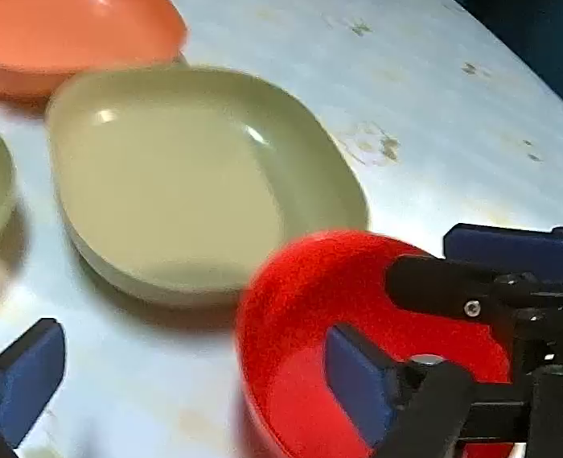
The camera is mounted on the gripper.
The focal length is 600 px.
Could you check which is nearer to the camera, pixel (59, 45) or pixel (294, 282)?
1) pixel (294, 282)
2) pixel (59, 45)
1
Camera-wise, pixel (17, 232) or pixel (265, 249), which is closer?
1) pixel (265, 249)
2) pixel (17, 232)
2
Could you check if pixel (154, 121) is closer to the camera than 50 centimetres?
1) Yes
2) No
1
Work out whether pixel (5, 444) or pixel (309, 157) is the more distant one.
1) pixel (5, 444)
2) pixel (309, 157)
2
